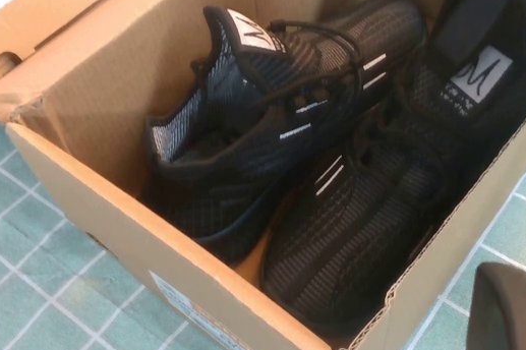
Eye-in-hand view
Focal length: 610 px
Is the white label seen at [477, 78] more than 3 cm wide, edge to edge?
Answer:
no
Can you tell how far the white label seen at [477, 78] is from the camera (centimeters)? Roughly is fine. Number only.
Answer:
35
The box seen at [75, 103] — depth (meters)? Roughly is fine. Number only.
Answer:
0.35
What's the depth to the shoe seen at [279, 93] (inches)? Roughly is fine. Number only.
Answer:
15
